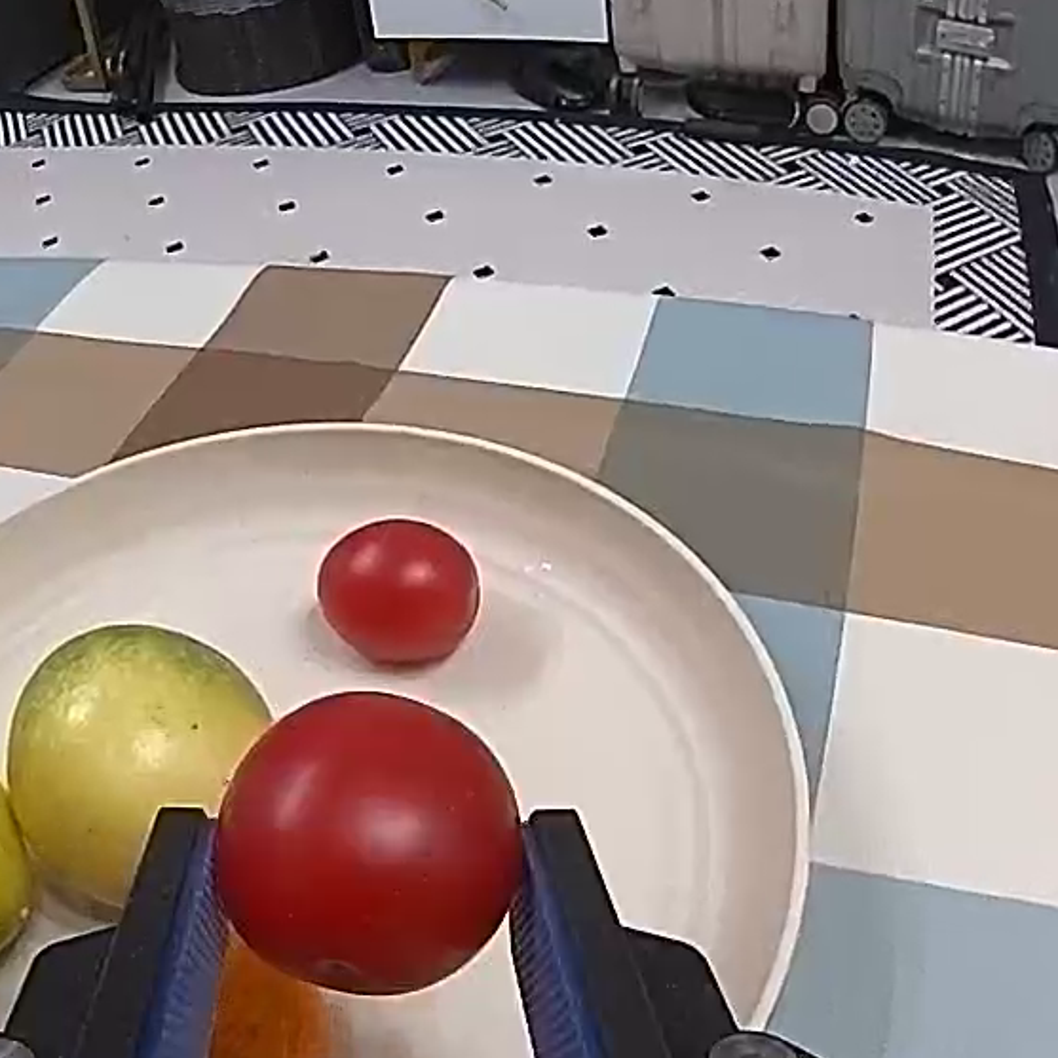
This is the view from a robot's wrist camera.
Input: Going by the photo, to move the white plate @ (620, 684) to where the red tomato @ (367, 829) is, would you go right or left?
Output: Left.
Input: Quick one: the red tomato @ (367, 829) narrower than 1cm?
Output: No.
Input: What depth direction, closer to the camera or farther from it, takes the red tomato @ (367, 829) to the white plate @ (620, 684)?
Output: Farther.
